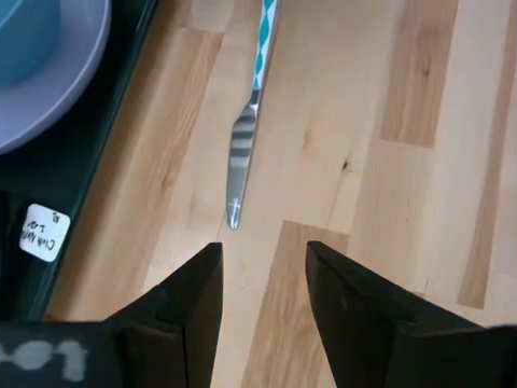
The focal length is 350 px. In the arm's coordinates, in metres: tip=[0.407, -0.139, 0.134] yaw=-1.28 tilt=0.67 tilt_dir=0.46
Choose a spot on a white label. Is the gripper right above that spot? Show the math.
White label: pixel (43, 233)
Going straight down, the gripper lands at: (278, 285)
Gap right in the image ≈ -0.178 m
Gap up in the image ≈ 0.040 m
Image right, in the arm's axes = (cos(yaw), sin(yaw)) = (cos(-1.28), sin(-1.28)) = (0.287, -0.958)
Image up, in the arm's axes = (-sin(yaw), cos(yaw)) = (0.958, 0.287)
Move = gap right × image right + gap up × image up = -0.178 × (0.287, -0.958) + 0.040 × (0.958, 0.287) = (-0.013, 0.182) m
New position = tip + move = (0.407, -0.139) + (-0.013, 0.182) = (0.394, 0.043) m
Length of the move = √((-0.013)² + 0.182²) = 0.182 m
Lined up (within 0.02 m)? 0.182 ≥ 0.02, so no
